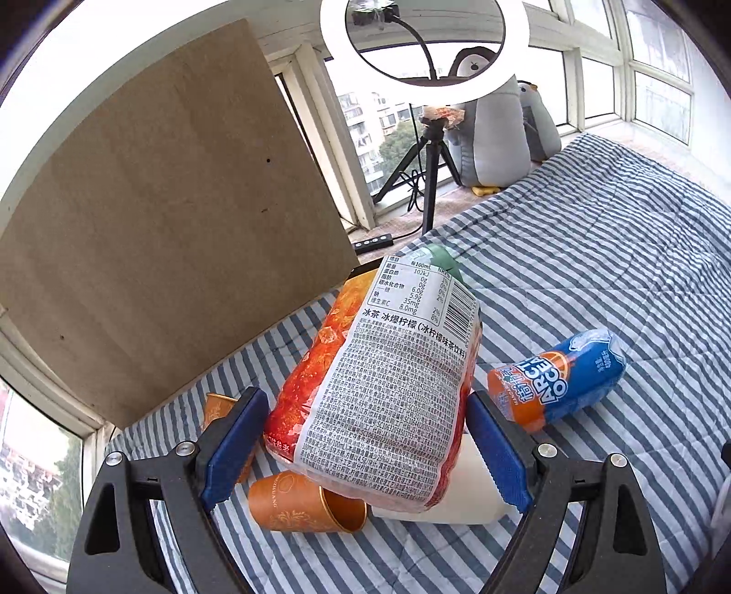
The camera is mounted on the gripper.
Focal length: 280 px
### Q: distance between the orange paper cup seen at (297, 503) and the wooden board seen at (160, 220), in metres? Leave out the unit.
0.326

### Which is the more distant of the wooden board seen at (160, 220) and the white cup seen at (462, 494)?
wooden board

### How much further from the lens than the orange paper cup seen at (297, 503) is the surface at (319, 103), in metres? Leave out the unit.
0.157

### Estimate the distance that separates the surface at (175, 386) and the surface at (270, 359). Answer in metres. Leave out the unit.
0.196

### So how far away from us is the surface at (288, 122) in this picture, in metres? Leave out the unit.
0.270

